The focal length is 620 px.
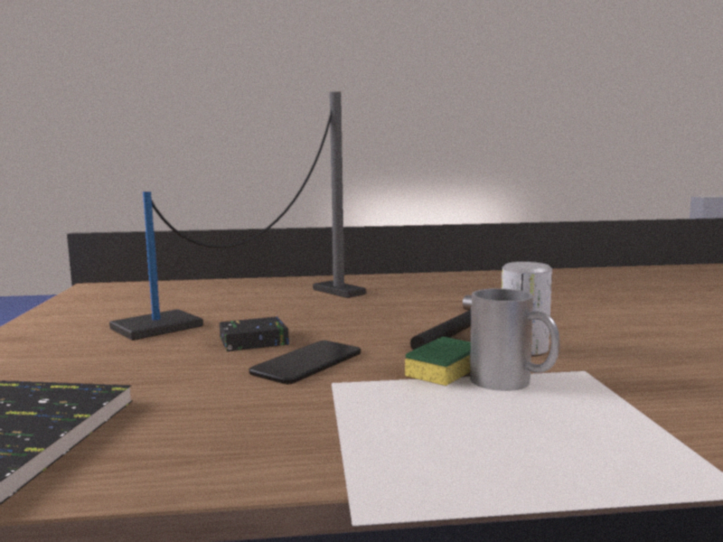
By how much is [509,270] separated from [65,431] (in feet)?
1.842

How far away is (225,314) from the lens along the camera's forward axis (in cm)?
109.2

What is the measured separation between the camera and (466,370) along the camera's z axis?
771 mm

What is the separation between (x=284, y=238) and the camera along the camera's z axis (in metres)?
1.421

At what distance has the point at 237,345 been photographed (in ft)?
2.895

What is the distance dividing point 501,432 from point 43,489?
16.39 inches

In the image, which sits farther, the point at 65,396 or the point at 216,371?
the point at 216,371

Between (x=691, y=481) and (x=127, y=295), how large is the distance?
3.494 ft

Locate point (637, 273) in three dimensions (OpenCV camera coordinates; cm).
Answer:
(64.1, 0.5, 143.1)

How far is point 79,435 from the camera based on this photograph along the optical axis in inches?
23.68

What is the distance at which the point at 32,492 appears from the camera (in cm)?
51.0

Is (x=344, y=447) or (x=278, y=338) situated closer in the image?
(x=344, y=447)

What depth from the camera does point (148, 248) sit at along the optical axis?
3.216 feet

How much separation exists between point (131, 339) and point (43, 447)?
1.303ft

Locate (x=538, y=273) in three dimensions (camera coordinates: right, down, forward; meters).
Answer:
(0.234, 0.003, 0.816)

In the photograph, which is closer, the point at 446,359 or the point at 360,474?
the point at 360,474

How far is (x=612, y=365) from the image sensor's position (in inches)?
31.62

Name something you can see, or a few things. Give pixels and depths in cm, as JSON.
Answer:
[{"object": "phone", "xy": [304, 361], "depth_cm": 80.7}, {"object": "box", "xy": [253, 333], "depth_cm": 88.8}, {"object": "sponge", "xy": [439, 361], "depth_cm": 73.4}, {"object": "mug", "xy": [506, 339], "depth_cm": 70.7}]
